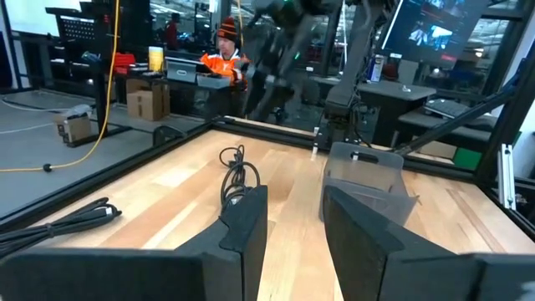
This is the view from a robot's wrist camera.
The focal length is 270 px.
Question: Could you tell me how far to the left or right the coil at column 236, row 167 is from the fingers (centimetres)? A rough figure will do. Number only. Positive means right.
Answer: -7

Question: What's the forward offset of the coil at column 236, row 167 from the fingertips along the tool axis (centimetres)? A rough figure will do. Number only.
Answer: 38

